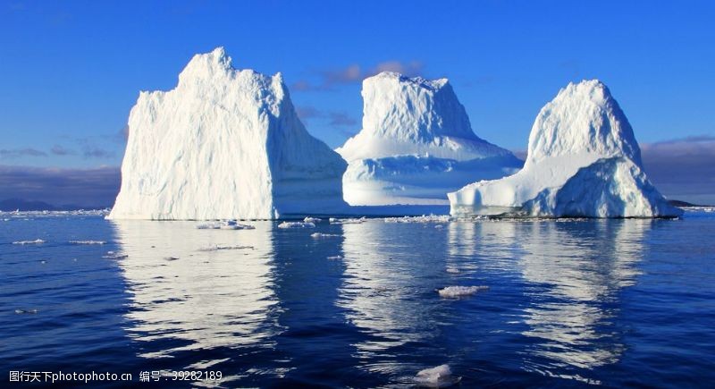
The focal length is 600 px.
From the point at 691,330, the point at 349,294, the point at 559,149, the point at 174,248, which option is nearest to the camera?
the point at 691,330

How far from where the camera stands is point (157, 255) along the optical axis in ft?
64.4

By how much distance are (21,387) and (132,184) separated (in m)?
54.1

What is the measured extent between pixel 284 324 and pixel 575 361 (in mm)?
3981

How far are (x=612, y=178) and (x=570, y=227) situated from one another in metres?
10.3

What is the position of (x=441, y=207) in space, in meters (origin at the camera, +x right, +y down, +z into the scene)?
(9.49, 1.41, 67.19)

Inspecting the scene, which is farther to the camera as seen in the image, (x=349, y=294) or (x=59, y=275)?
(x=59, y=275)

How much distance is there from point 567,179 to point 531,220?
5856 mm

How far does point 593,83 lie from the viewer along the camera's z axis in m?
43.7

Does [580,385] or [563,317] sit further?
[563,317]

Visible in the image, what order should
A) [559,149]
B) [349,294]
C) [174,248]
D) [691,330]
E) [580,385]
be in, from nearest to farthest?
[580,385] → [691,330] → [349,294] → [174,248] → [559,149]

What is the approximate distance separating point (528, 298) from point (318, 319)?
3953mm

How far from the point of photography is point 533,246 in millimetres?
21375

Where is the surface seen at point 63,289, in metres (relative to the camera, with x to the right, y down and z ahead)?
(-5.91, 1.91, 12.03)

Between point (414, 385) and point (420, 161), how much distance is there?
70435 mm

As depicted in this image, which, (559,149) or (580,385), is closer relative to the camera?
(580,385)

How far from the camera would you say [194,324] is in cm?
859

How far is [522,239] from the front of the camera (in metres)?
25.1

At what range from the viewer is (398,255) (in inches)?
736

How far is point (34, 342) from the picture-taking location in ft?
24.8

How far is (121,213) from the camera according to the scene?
58375 mm

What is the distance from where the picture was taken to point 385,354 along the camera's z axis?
684 centimetres

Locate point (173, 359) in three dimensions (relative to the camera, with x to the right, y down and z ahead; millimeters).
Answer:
(-2062, 1856, 6711)
